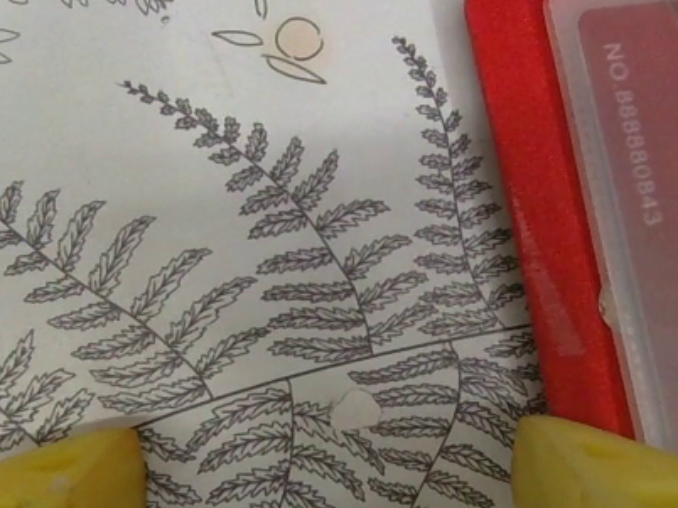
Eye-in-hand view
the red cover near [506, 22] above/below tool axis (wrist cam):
up: 54 millimetres
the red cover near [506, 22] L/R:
right
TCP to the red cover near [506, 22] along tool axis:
35 millimetres
